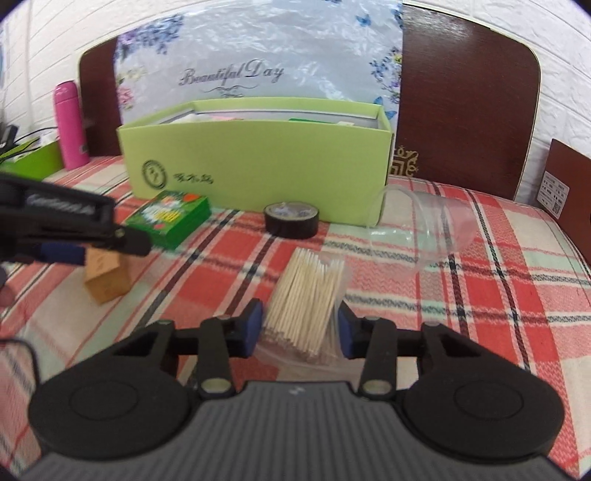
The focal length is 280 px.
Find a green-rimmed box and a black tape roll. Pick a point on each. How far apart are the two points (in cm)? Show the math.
Green-rimmed box: pixel (261, 159), depth ≈ 22.3 cm
Black tape roll: pixel (286, 219), depth ≈ 22.0 cm
Gap in the image plane ≈ 5.5 cm
Depth gap = 22.3 - 22.0 = 0.3 cm
Straight-line distance = √(gap in the image plane² + depth gap²) = √(5.5² + 0.3²) = 5.5 cm
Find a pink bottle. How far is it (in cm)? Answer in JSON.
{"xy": [72, 139], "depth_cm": 40.6}
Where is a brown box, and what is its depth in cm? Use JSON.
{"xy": [107, 279], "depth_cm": 15.6}
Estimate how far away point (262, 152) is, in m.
0.219
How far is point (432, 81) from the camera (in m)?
0.278
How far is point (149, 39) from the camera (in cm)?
32.0
